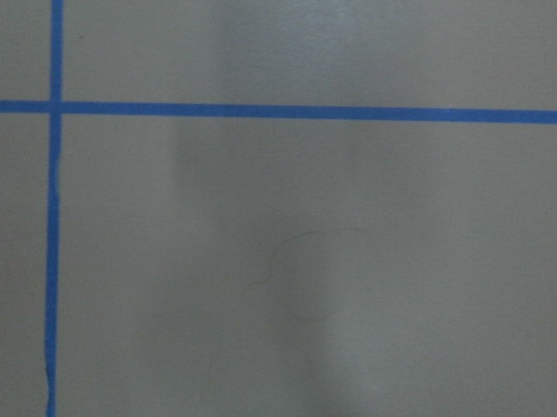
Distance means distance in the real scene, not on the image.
I'm wondering how far pixel <224, 165> is from pixel <249, 344>.
=> 14.6 centimeters
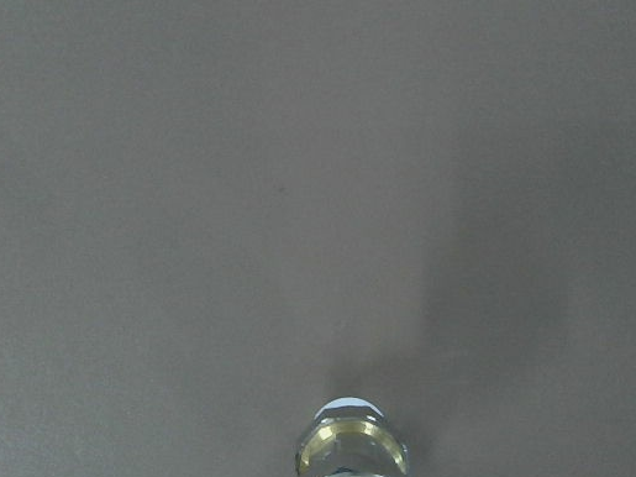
I'm wondering how far pixel <587, 360> is from pixel <455, 50>.
=> 14.3 centimeters
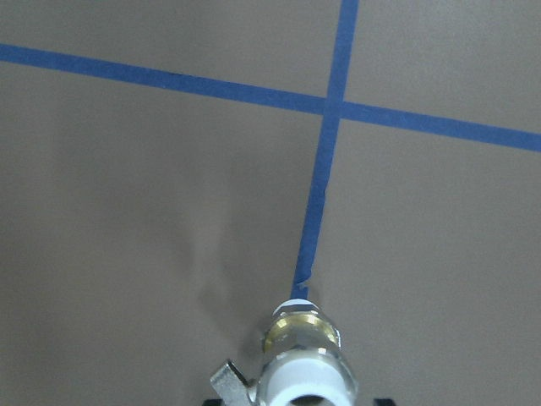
I'm wondering how far pixel <319, 288> is from pixel <386, 389>.
=> 7.4 centimeters
